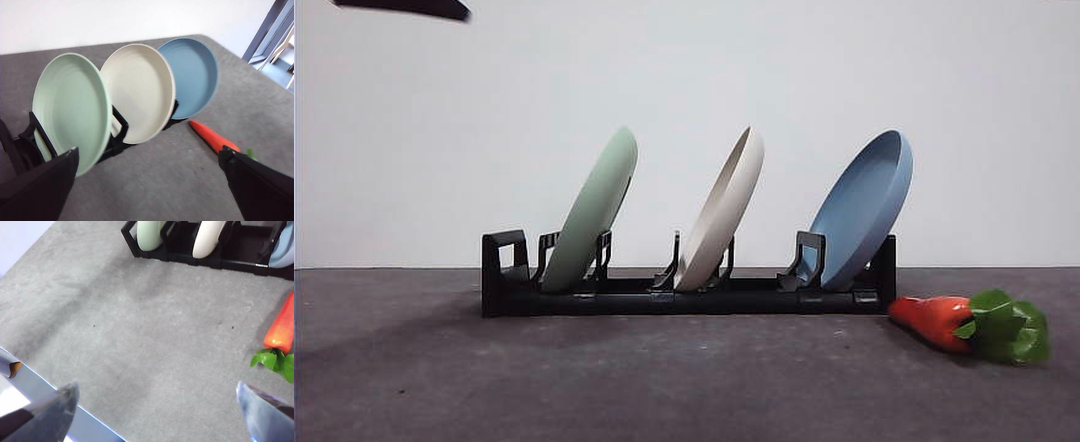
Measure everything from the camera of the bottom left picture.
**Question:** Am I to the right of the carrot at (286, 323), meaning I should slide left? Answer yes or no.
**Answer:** No

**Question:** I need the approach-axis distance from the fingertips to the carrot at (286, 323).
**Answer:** 224mm

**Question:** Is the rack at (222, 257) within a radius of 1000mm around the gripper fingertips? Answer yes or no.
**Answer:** Yes

